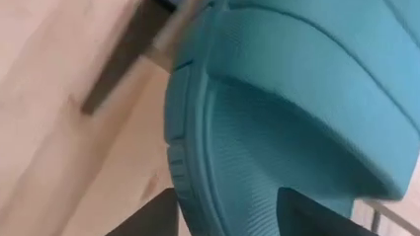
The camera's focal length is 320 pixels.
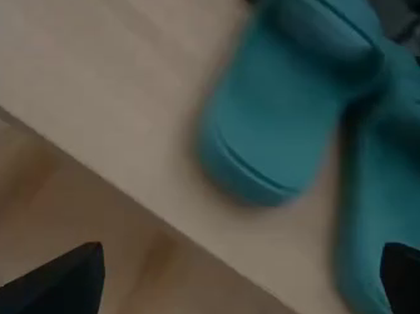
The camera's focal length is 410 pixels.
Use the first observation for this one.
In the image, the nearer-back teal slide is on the right.
